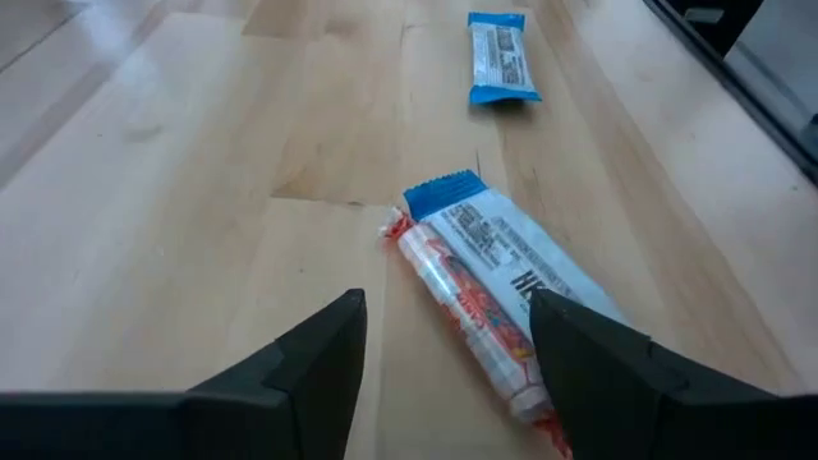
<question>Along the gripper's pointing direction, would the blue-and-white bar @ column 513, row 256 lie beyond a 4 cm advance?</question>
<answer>No</answer>
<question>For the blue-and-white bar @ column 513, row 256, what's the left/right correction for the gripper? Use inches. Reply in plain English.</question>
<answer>The lateral move that lines the hand up with the blue-and-white bar @ column 513, row 256 is 0.8 in right.</answer>
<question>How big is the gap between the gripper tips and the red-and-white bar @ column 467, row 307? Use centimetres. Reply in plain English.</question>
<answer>The red-and-white bar @ column 467, row 307 is located 0.8 cm from the end effector's fingertips.</answer>
